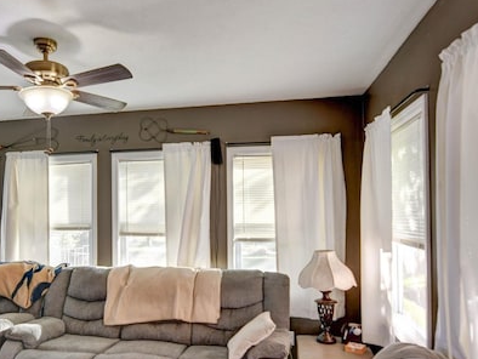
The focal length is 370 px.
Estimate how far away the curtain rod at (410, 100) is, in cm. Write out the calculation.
Edges: (390, 112), (428, 87)
Physical size ≈ 27.5 cm
Size in the image = sqrt((428 - 390)^2 + (112 - 87)^2) = 45 px
Depth = focal length * physical size / size in the image = 370 * 27.5 / 45 = 226.1 cm
